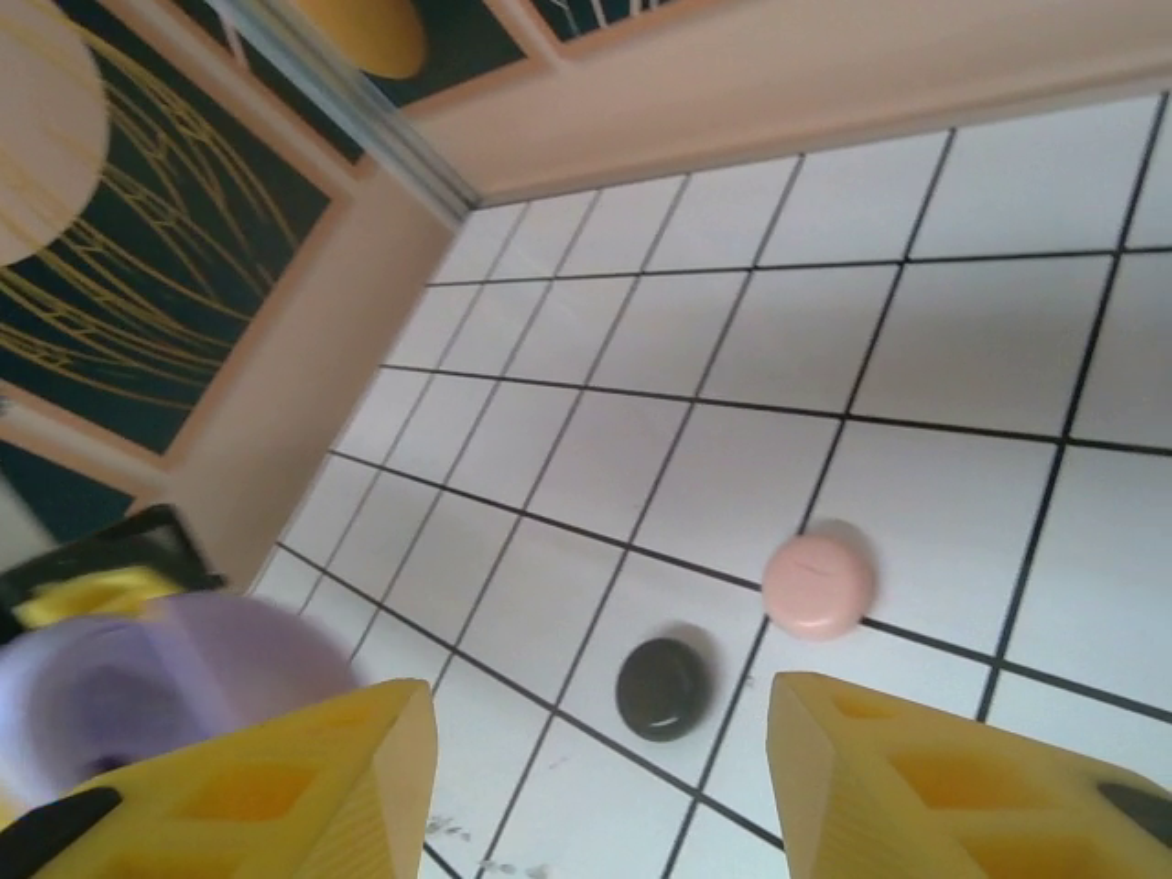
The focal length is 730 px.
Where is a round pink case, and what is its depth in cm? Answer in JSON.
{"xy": [819, 583], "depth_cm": 32.3}
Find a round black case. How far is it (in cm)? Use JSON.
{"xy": [663, 687], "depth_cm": 34.6}
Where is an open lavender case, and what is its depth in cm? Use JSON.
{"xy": [165, 678], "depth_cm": 9.4}
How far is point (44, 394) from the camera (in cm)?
60.8
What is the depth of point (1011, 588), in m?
0.291
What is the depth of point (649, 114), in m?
0.584
